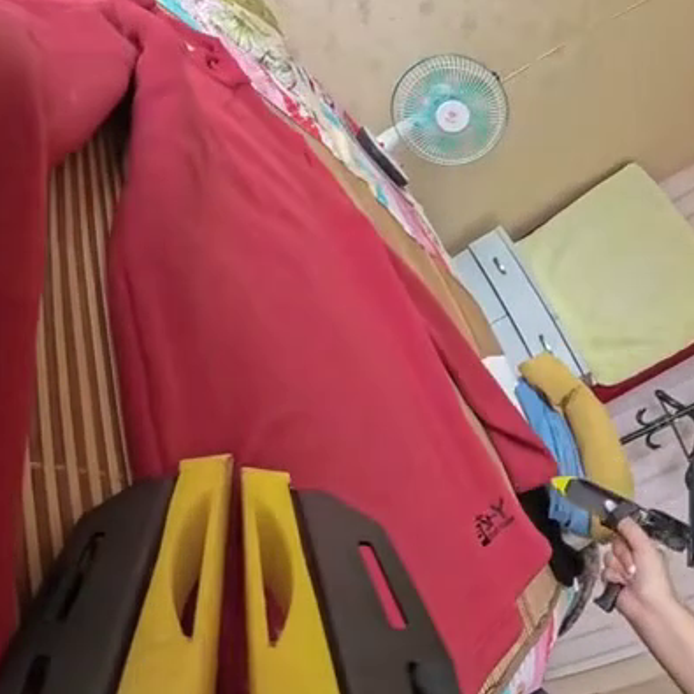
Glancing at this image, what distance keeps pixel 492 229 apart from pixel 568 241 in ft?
1.67

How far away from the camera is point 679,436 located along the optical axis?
9.186ft

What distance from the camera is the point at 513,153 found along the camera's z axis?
2.83 m

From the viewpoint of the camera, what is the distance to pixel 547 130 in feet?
9.05

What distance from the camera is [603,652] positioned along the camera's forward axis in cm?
276.8

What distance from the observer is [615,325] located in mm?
2984

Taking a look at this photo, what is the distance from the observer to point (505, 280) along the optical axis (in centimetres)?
314.8

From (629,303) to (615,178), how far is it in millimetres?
875

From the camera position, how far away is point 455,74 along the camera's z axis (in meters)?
1.93

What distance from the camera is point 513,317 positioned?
3.07 m

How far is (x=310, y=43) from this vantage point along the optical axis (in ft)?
6.33

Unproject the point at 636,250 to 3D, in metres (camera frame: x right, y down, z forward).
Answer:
(1.874, -0.702, 3.010)

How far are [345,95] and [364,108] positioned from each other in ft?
0.41

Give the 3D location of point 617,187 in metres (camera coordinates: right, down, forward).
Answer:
(1.833, -1.144, 3.138)

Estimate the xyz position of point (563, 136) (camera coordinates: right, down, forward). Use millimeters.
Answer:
(1310, -1297, 2813)
